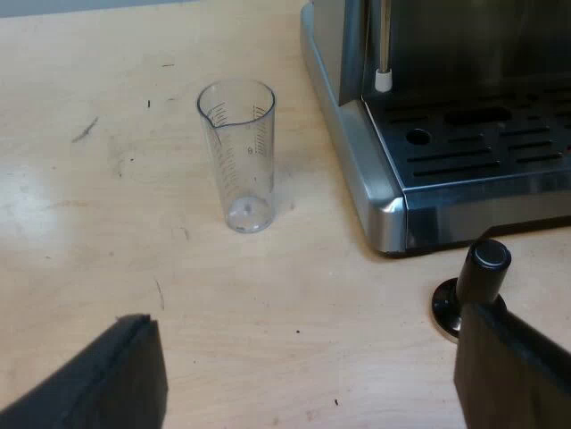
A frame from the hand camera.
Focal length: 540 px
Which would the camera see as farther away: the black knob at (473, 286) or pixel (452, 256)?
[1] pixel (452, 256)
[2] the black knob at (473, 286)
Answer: [1]
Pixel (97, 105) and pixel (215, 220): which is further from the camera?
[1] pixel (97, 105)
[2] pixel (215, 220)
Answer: [1]
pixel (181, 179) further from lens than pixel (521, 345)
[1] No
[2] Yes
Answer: [2]
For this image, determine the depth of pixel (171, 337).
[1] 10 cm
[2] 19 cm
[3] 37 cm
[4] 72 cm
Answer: [3]
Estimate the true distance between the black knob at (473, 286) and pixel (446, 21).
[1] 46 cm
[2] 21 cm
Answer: [2]
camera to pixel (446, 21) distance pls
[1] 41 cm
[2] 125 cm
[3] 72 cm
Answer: [1]
